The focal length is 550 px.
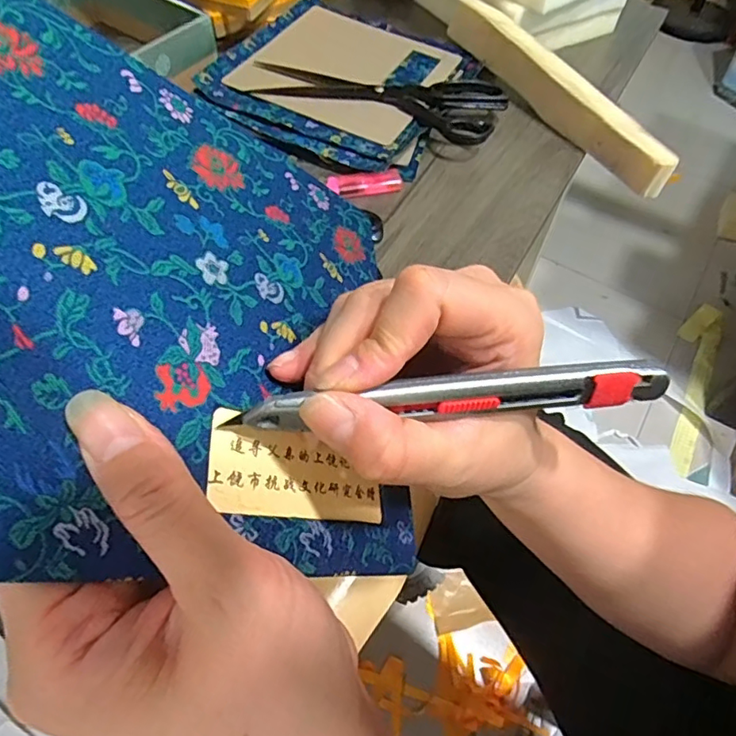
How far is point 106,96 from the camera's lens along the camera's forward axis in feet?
0.614

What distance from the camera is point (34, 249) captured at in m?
0.151

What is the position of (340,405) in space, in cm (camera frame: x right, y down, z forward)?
(-0.8, 1.1, 16.4)

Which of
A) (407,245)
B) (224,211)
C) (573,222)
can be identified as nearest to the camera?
(224,211)

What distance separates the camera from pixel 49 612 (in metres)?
0.132

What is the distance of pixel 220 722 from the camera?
5.13 inches

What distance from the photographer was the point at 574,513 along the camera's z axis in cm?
25.4

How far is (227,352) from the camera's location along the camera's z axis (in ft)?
0.608

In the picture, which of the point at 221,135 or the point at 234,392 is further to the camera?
the point at 221,135

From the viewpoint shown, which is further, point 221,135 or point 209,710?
point 221,135

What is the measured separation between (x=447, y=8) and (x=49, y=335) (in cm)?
65.5

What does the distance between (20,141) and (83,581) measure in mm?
123

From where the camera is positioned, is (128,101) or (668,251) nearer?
(128,101)

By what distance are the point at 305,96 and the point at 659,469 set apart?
100.6 cm

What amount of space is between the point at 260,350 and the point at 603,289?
4.533ft

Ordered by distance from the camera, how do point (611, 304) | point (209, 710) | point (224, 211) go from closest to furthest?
point (209, 710) < point (224, 211) < point (611, 304)

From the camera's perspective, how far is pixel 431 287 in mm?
164

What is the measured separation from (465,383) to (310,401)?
0.169 feet

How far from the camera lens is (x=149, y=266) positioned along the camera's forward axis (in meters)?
0.175

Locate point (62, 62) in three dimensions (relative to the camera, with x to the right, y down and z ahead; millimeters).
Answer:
(-98, -98, 178)

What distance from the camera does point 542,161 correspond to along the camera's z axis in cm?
51.8

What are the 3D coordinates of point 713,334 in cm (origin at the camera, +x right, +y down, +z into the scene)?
(82.5, -8.0, 132.4)

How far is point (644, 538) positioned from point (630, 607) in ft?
0.150
